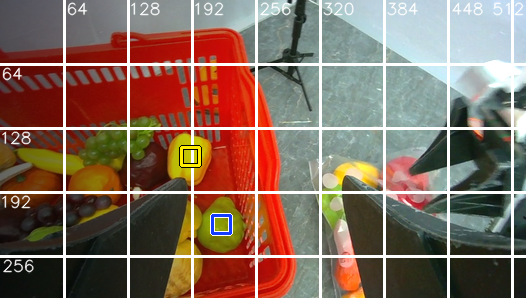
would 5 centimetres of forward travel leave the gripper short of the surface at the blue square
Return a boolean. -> true
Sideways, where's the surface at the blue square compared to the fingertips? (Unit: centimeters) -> 6.3 to the left
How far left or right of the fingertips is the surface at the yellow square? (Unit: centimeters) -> 12.4 to the left
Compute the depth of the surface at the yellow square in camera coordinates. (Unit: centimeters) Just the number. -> 44.2
